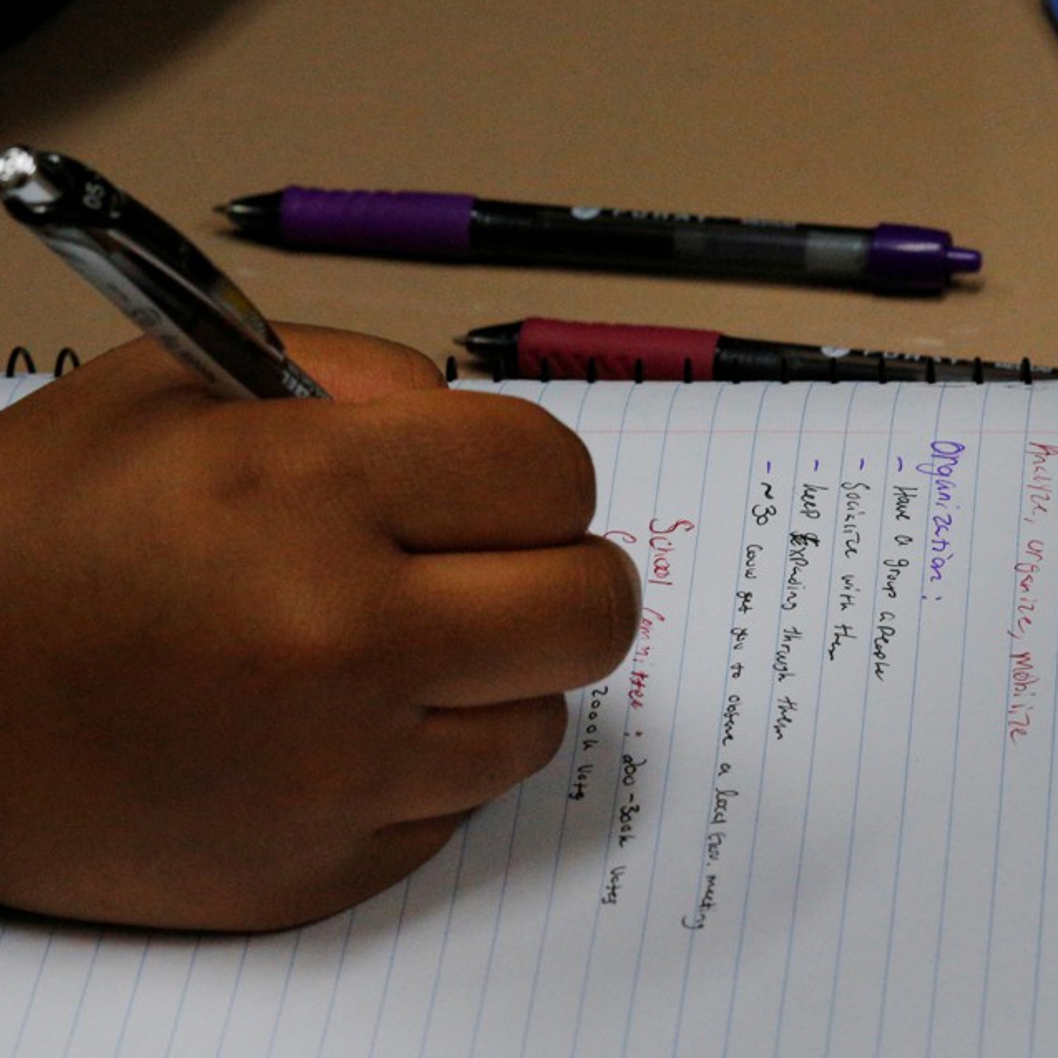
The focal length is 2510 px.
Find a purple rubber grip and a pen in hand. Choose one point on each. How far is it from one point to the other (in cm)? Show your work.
Purple rubber grip: at (377, 221), depth ~ 50.2 cm
Pen in hand: at (150, 273), depth ~ 33.6 cm
Gap across the image ~ 3.0 cm
Depth gap = 50.2 - 33.6 = 16.6 cm
Distance = sqrt(gap across the image**2 + depth gap**2) = sqrt(3.0**2 + 16.6**2) = 16.9 cm
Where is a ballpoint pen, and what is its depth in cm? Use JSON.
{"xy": [603, 240], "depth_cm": 49.5}
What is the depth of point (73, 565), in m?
0.36
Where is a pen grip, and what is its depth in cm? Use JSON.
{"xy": [615, 351], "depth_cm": 46.9}
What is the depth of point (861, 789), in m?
0.38
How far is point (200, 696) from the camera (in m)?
0.36
